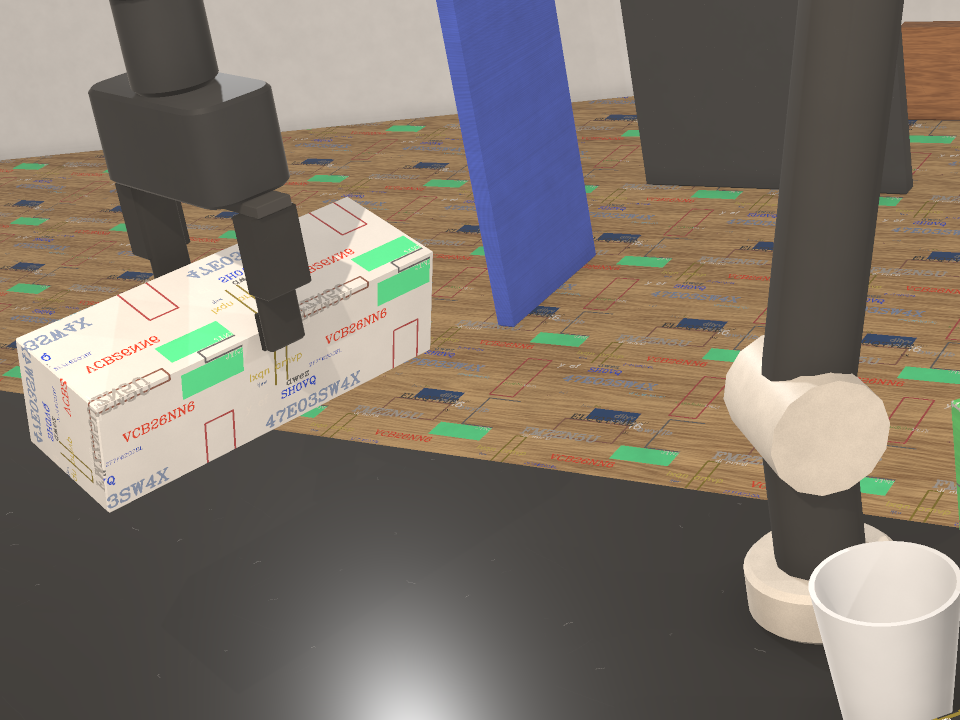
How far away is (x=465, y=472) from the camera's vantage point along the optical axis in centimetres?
128.8

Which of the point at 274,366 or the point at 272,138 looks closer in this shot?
the point at 272,138

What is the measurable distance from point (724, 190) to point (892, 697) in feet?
9.633

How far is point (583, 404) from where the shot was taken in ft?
9.739

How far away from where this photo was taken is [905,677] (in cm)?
88.3

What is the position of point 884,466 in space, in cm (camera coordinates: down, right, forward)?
(16.2, 61.5, 260.9)

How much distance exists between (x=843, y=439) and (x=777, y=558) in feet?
0.342

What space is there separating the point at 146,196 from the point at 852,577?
0.432 m

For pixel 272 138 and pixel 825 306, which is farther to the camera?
pixel 825 306

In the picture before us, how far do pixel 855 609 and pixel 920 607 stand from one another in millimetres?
35

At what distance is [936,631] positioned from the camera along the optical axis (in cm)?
87.2

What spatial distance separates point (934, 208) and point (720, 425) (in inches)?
36.55

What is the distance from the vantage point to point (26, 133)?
494.5 cm

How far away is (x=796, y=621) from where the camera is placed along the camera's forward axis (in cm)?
101.5

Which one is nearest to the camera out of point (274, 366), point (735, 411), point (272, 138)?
point (272, 138)

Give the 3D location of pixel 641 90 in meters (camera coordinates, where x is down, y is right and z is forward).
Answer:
(-0.592, 0.355, 3.766)

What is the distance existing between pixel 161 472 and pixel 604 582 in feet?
1.203

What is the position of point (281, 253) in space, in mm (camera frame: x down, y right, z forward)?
(-52, -97, 836)

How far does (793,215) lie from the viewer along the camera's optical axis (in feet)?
3.074

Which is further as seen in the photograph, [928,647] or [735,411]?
[735,411]

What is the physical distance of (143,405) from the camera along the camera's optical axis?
82.9 centimetres

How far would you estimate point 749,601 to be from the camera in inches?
41.38

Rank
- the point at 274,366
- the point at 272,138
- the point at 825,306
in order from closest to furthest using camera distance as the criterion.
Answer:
the point at 272,138 < the point at 274,366 < the point at 825,306
